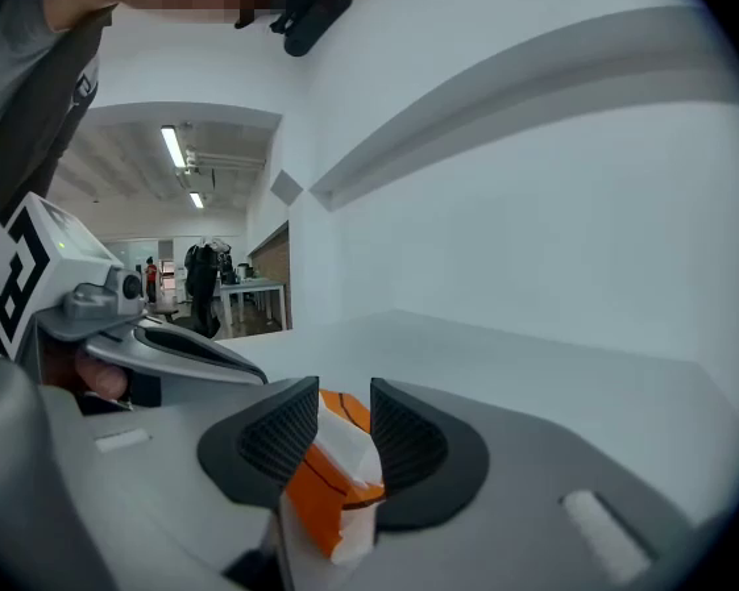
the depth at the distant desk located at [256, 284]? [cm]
243.1 centimetres.

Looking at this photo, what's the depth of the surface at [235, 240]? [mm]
4558 millimetres.

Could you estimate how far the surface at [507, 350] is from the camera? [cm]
45.6 centimetres.

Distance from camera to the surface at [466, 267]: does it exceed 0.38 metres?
Yes.

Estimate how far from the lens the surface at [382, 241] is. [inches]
37.8 inches.

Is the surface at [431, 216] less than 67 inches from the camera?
Yes.

